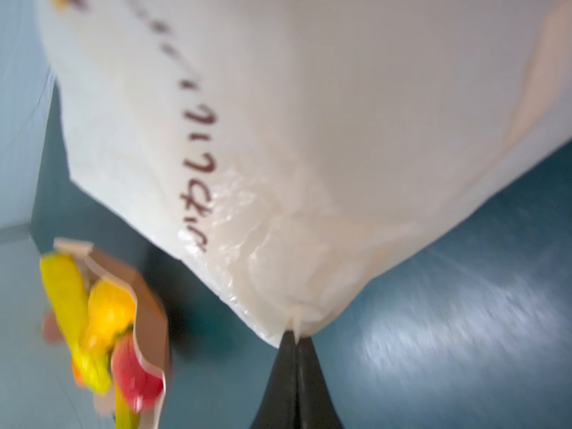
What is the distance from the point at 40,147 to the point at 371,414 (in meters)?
0.68

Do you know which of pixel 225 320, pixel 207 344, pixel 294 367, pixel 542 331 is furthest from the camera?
pixel 207 344

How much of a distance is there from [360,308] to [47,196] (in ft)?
2.26

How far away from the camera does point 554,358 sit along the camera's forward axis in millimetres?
114

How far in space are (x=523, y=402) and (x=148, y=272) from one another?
1.248 ft

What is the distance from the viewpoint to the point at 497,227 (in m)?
0.12

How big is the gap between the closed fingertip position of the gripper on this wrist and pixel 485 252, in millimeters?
108

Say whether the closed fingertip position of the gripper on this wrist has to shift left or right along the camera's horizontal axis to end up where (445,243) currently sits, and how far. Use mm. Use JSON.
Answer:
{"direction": "right", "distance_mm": 86}

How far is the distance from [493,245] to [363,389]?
13.1cm

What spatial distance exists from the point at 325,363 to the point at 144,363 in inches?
7.36

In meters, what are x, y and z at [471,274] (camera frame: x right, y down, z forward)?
(0.098, 0.030, 0.126)

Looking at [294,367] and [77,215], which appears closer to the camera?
[294,367]

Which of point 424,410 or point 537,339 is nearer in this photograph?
point 537,339

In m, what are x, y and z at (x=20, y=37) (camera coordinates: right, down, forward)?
(-0.359, -0.225, 0.327)

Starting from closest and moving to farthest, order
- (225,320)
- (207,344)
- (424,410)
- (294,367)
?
(294,367)
(424,410)
(225,320)
(207,344)

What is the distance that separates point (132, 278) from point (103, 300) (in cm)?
5.0

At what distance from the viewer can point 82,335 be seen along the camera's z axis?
29.9cm

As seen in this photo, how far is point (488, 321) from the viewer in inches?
4.95

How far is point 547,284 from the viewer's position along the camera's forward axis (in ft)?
0.36

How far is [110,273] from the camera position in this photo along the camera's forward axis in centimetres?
25.5

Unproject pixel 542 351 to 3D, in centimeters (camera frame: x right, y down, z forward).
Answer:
(12.5, 6.2, 11.5)

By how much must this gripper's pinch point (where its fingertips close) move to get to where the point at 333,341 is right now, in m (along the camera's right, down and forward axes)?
(0.036, 0.043, 0.090)

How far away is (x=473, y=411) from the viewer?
0.14m

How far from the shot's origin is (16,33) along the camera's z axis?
1.058 feet

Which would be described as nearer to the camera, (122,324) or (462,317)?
(462,317)

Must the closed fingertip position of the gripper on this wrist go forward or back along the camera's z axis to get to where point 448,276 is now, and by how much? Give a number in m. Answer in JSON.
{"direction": "forward", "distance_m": 0.037}

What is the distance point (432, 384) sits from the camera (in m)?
0.15
